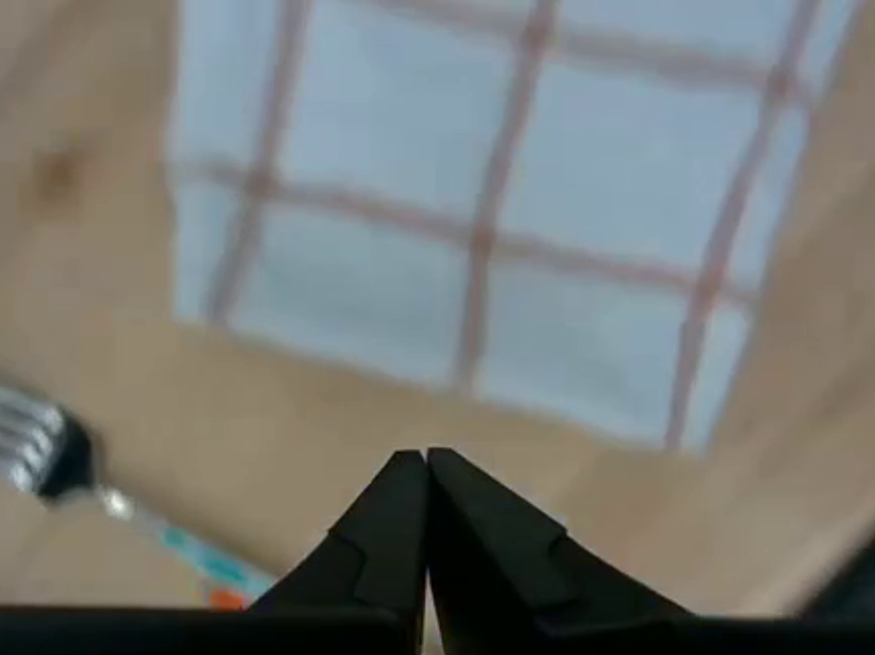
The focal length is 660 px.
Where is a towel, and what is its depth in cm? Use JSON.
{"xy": [484, 174], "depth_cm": 21.2}
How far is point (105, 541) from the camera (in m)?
0.217
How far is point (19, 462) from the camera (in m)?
0.210
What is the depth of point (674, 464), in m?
0.231
